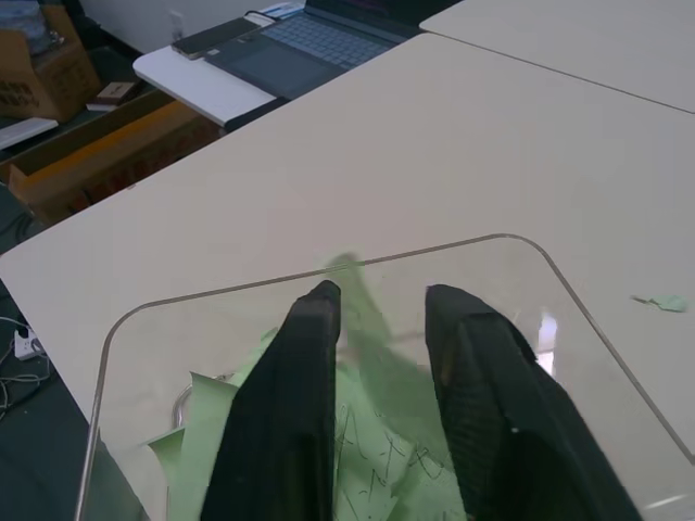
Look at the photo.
### From where this photo was taken, how far away is the green note near (369, 435) (cm)?
about 14.4 cm

### Tell me the distance between the camera and the point at (370, 202). Measure in cm.
about 25.4 cm

### Report the point-to-point distance between the point at (180, 459) and the green note near (369, 435). Measure in cm.
about 6.4 cm

### how far the point at (370, 202) from the point at (239, 101)
Measure in cm.
about 50.5 cm

### what depth is the point at (180, 459) at
Measure in cm.
about 14.3 cm

### Estimate, in the real 3D scene, the distance from the point at (355, 474) to the point at (200, 439). Measure in cm.
about 5.3 cm

